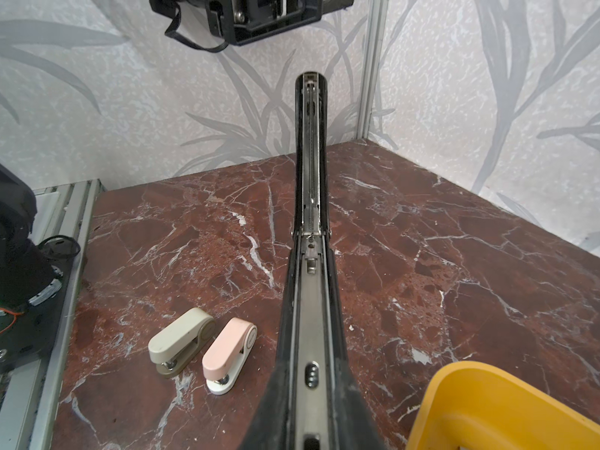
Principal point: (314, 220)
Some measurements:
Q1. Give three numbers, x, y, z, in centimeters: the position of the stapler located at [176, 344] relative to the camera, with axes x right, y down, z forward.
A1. (-12.8, 10.7, 24.7)

